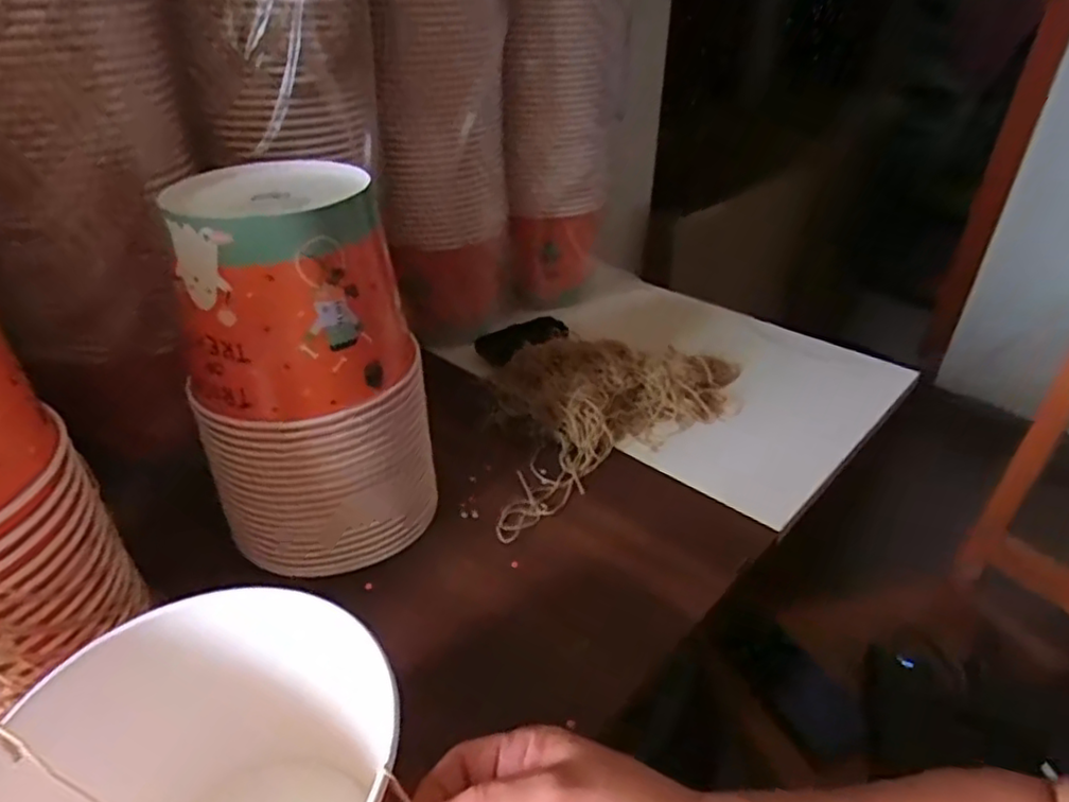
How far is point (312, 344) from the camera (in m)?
0.428
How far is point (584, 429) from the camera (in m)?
0.675
